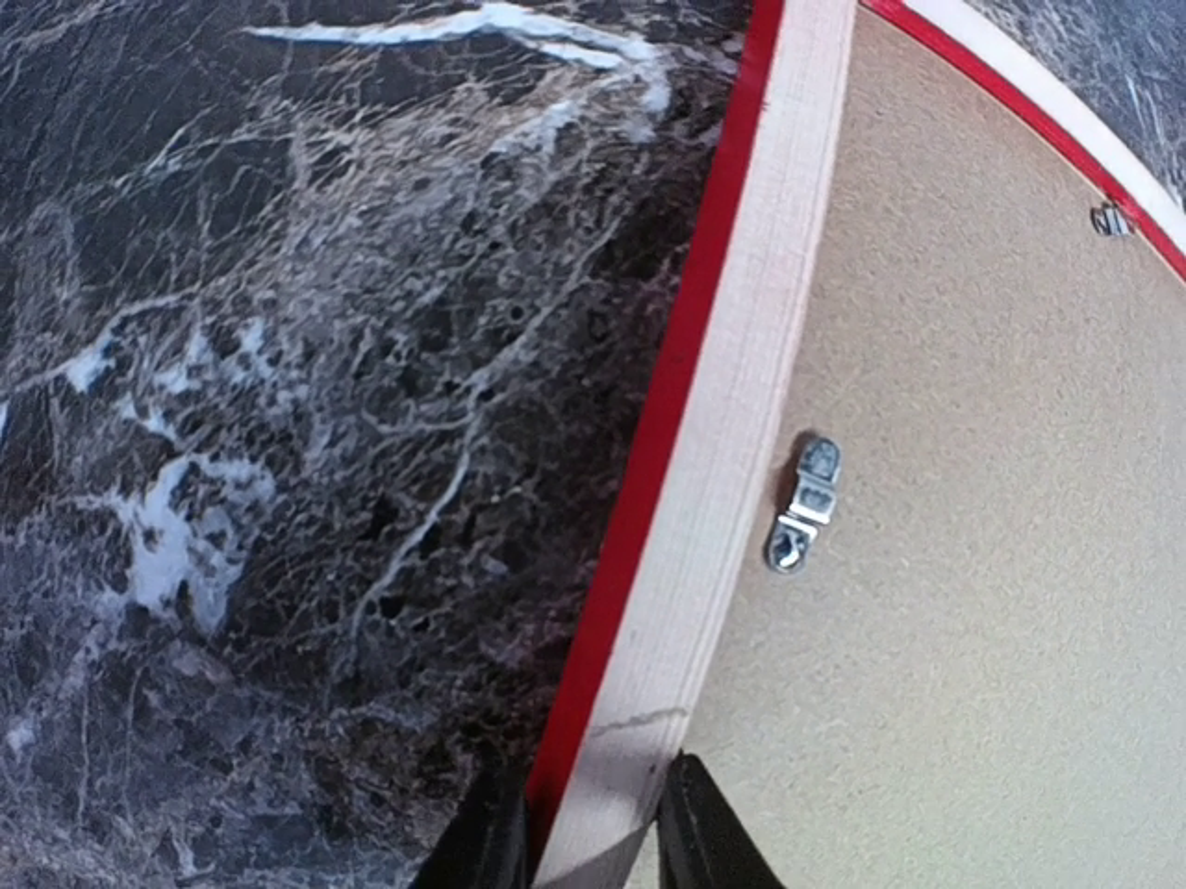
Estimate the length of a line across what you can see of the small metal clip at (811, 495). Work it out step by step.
Real size ≈ 2.4 cm
Edges: (783, 572), (832, 442)
Size in the image = √((832 − 783)² + (572 − 442)²) = 139 px
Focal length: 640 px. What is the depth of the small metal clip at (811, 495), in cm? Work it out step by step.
Depth = focal length × real size / size in the image = 640 × 2.4 / 139 = 11.1 cm
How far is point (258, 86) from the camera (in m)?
0.092
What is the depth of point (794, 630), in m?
0.104
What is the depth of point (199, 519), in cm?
9.2
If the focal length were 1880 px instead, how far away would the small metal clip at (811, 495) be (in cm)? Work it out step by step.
Depth = focal length × real size / size in the image = 1880 × 2.4 / 139 = 32.5 cm
